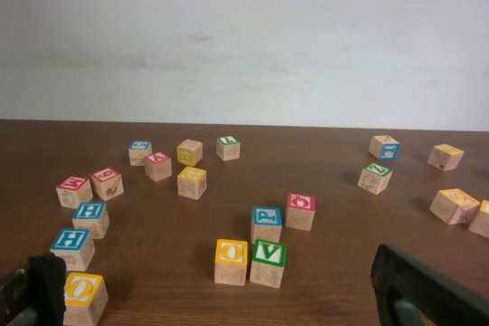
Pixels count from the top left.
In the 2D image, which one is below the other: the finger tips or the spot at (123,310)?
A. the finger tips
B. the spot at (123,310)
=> B
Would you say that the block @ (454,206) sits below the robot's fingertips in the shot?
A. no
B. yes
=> A
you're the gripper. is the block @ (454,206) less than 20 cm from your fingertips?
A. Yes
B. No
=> B
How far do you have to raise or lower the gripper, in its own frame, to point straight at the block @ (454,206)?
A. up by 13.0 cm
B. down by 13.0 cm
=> B
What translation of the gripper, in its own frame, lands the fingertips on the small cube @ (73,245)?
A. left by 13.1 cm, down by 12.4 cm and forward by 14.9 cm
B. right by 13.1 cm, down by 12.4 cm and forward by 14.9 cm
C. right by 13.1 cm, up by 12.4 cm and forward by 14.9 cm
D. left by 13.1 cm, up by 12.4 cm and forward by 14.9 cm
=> A
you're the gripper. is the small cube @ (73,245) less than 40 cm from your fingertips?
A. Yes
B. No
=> A
